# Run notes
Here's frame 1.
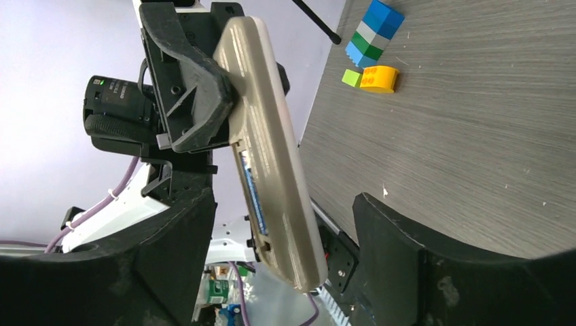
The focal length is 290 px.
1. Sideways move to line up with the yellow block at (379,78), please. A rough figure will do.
That's 14 centimetres right.
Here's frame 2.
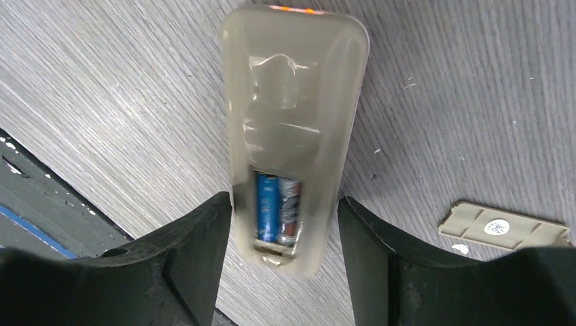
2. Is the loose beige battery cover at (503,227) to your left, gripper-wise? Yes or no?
No
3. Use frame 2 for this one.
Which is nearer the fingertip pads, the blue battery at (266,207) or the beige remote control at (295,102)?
My pick is the blue battery.
